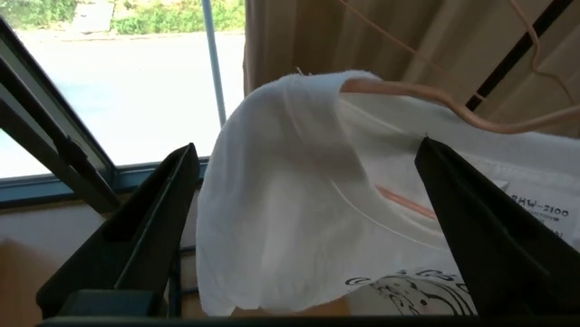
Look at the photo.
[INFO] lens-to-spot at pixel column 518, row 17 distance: 47.0 cm
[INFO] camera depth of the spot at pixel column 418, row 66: 54.1 cm
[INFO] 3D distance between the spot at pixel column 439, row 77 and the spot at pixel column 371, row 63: 14.3 cm
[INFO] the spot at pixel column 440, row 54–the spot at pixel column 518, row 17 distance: 11.8 cm
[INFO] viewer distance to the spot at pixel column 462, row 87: 58.2 cm
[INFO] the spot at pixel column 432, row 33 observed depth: 49.2 cm
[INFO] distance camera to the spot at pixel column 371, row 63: 54.1 cm
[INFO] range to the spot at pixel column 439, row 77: 56.3 cm
